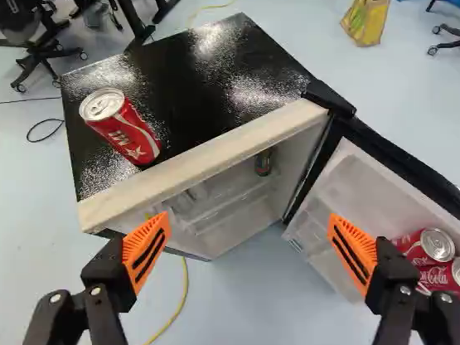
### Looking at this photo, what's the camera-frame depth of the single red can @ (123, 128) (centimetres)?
27.0cm

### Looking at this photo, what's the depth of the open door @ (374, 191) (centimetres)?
38.3cm

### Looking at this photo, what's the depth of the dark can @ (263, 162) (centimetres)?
65.6cm

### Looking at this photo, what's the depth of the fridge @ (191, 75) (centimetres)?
41.5cm

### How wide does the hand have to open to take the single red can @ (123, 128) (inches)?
2.3in

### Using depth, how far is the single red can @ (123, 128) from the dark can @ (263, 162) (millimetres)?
444mm

